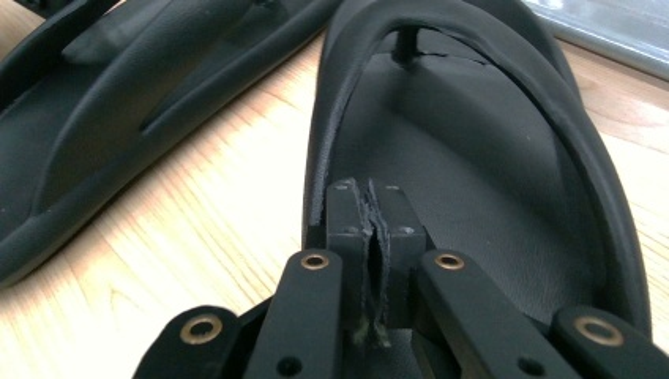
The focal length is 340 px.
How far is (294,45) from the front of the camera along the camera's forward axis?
0.620 ft

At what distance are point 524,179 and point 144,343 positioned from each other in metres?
0.180

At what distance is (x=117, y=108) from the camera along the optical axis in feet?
0.484

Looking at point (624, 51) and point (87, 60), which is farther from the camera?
point (87, 60)

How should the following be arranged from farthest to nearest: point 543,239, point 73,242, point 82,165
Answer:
point 73,242 > point 82,165 > point 543,239

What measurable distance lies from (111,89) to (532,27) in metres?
0.194

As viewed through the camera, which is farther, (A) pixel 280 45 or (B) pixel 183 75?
(A) pixel 280 45

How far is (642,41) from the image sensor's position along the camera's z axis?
0.159m

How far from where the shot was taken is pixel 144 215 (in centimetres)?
17.4

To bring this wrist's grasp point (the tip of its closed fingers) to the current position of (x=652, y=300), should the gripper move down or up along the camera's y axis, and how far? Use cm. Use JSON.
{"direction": "down", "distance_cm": 2.6}

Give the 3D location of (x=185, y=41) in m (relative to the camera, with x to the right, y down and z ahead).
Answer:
(-0.065, -0.064, 0.149)

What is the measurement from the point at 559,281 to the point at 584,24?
13.3 centimetres

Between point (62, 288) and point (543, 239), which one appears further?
point (62, 288)

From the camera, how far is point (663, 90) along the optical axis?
0.505ft

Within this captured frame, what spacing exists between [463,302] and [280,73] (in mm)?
173

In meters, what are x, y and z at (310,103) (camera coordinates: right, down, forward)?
(-0.013, -0.046, 0.186)

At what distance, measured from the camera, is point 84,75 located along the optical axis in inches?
7.42

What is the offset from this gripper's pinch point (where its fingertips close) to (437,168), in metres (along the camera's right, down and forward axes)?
(0.041, -0.017, 0.052)

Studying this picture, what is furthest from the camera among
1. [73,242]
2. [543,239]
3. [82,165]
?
[73,242]

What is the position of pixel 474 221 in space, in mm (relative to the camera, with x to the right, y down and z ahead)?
(60, 14, 145)

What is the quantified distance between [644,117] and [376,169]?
120 mm

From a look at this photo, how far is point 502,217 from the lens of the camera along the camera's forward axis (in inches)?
5.62

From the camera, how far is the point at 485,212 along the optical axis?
0.147 metres

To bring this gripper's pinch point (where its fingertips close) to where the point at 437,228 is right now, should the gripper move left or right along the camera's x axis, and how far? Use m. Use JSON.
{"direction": "right", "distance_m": 0.036}

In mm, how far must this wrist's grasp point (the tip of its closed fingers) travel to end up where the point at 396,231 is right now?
35

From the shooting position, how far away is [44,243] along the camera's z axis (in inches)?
6.16

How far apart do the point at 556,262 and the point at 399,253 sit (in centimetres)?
8.1
